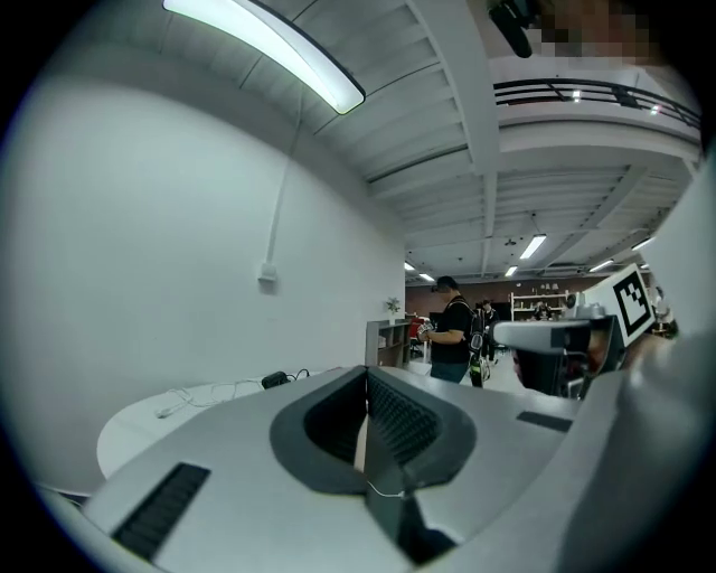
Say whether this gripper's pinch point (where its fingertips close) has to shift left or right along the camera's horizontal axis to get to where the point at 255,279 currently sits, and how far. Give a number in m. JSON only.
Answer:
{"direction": "left", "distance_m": 0.575}

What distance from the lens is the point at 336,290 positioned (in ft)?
4.347

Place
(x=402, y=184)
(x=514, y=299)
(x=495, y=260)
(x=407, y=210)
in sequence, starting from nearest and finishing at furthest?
1. (x=402, y=184)
2. (x=407, y=210)
3. (x=495, y=260)
4. (x=514, y=299)

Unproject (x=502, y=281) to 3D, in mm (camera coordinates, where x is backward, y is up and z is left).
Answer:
(-4464, 162, -4540)

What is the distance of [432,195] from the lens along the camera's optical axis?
1953 millimetres

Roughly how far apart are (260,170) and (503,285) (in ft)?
20.667

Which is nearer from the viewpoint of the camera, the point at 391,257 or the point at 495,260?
the point at 391,257

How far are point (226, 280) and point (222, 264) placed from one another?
0.263 feet

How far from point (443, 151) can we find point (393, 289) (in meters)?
1.638

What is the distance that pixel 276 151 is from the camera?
88.6cm

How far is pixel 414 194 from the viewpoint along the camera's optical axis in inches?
77.77

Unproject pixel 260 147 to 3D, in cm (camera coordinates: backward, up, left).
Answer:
(-79.0, 87.8, 63.1)

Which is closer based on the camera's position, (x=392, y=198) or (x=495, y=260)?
(x=392, y=198)

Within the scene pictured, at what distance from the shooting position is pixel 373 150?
4.366 feet

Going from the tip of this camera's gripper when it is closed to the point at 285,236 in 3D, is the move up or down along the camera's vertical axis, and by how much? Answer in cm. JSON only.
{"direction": "up", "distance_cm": 36.4}

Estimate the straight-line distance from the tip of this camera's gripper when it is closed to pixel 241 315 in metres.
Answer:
0.899

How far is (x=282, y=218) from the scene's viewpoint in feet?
3.137

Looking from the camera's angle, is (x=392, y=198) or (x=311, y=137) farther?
(x=392, y=198)

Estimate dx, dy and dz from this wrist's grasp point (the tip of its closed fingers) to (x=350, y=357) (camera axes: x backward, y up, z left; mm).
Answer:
(-1322, -579, 95)

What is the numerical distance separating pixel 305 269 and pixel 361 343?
89.3cm

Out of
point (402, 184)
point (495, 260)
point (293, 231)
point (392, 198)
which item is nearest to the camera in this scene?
point (293, 231)

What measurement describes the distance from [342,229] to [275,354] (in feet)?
3.553

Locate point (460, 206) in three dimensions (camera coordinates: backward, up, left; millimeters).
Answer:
(-2080, 1146, -1425)

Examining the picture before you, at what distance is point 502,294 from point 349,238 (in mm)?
5451

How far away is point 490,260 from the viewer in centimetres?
385.4

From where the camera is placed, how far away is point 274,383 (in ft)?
2.182

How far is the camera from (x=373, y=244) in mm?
1793
